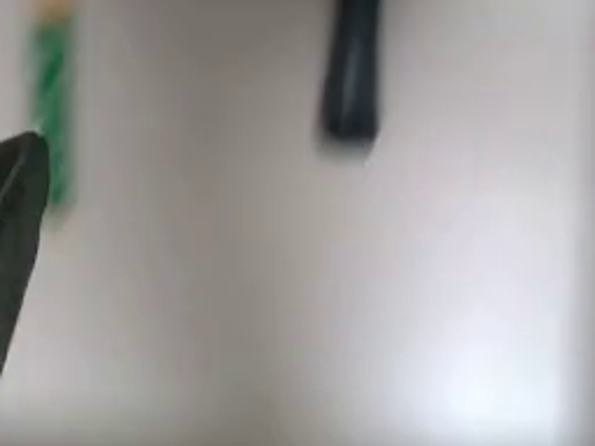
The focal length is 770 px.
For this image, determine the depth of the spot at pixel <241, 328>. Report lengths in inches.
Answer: 11.9 in.
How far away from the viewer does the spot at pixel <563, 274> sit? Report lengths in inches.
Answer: 11.8 in.
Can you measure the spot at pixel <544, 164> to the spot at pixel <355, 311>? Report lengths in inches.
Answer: 3.6 in.
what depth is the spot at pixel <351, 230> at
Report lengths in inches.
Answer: 11.8 in.
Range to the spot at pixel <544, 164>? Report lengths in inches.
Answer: 11.7 in.
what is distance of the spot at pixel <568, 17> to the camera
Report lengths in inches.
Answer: 11.4 in.
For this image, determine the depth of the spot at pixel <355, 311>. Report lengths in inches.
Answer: 11.9 in.
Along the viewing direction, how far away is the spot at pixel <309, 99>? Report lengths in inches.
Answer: 11.5 in.
